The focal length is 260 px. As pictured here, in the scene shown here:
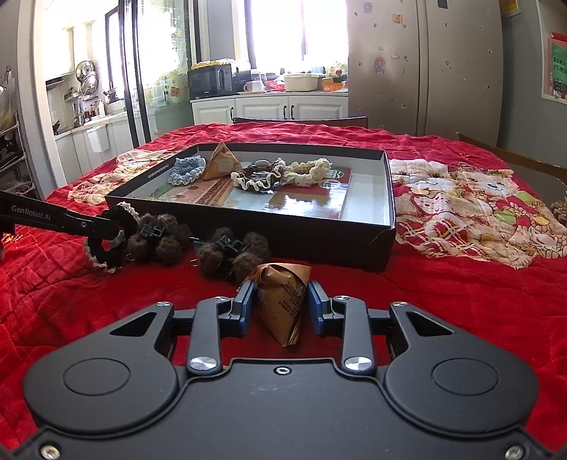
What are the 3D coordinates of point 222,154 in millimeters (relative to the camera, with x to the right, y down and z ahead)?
(-84, -96, 357)

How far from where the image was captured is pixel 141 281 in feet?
0.653

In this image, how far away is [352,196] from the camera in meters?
0.304

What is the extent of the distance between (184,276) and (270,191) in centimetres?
16.1

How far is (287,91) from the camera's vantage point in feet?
5.976

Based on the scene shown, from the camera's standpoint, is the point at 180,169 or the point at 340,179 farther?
the point at 180,169

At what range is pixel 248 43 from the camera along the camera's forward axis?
2038 mm

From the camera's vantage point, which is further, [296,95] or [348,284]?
[296,95]

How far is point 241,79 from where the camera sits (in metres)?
1.940

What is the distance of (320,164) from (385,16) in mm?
1297

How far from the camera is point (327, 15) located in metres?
1.694

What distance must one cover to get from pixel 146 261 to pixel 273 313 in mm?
153

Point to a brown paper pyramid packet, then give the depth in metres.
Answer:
(282, 301), 0.127 metres

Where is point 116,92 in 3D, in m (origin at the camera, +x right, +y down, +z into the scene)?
(-2.308, -1.819, 2.813)

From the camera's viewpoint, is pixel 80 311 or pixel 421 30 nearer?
pixel 80 311

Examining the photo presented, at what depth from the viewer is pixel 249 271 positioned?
0.599 ft

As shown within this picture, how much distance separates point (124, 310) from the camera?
0.169 m

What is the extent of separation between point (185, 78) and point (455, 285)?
2554 millimetres
